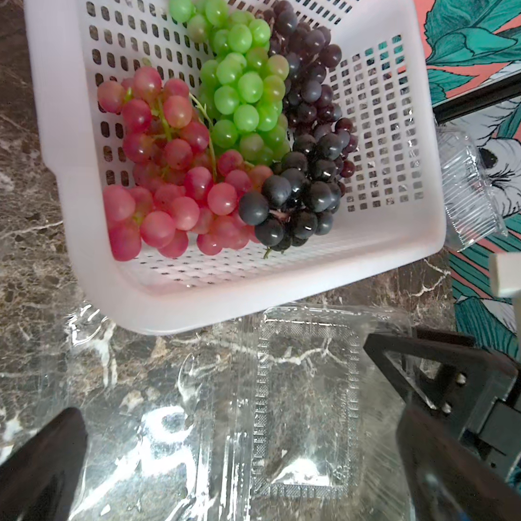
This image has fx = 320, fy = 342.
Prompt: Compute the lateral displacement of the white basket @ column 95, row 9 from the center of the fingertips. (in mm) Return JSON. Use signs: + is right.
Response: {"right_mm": -99}

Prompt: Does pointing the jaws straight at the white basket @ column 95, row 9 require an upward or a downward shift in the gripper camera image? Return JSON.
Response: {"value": "up"}

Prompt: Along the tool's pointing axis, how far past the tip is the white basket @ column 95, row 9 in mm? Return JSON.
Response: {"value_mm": 206}

